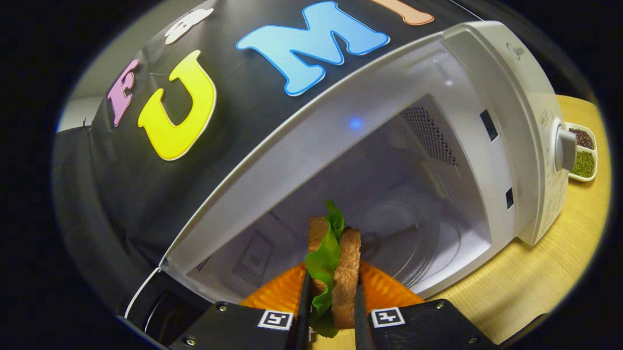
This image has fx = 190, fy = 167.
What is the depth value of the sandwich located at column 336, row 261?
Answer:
10.7 cm
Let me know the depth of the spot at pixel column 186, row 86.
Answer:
38.7 cm
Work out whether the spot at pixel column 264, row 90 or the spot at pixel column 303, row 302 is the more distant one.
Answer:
The spot at pixel column 264, row 90
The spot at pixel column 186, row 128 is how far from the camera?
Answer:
40.6 cm
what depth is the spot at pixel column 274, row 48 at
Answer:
37.5 cm
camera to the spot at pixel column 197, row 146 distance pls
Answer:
42.0 cm
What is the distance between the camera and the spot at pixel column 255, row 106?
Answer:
40.6 cm
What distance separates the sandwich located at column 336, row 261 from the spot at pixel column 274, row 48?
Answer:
52.4 cm
